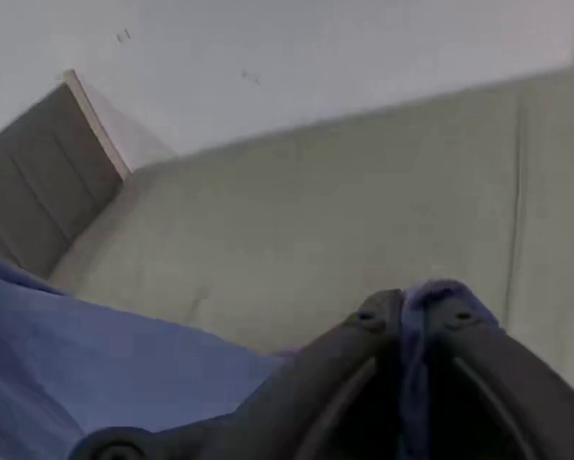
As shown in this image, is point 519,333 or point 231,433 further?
point 519,333

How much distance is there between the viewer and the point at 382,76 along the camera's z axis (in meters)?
0.916

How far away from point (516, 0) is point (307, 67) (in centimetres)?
53.0

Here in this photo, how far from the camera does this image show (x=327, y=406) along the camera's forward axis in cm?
7.4

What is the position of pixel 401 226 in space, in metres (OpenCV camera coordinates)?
(0.178, -0.003, 0.630)

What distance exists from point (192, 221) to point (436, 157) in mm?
542

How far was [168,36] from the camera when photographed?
3.294 feet

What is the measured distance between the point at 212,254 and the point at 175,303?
123 millimetres

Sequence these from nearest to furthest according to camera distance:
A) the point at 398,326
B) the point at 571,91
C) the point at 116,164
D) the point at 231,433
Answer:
1. the point at 231,433
2. the point at 398,326
3. the point at 571,91
4. the point at 116,164

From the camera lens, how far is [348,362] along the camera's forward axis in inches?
3.39

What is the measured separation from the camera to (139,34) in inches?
40.25

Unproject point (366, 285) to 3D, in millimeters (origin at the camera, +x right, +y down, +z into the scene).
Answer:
(109, 81, 579)

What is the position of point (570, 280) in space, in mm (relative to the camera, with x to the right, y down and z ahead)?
(336, 80, 419)

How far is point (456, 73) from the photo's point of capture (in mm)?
855

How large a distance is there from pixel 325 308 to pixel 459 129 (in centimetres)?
45.9

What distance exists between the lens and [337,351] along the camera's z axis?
0.297 feet

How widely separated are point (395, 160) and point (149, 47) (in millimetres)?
758

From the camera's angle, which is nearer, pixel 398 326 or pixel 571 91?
pixel 398 326

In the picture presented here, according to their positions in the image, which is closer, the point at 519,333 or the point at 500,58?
the point at 519,333

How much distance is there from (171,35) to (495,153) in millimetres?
866

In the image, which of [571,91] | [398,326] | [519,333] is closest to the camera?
[398,326]

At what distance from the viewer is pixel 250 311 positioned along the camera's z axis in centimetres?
64.1

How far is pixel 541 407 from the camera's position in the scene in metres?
0.059
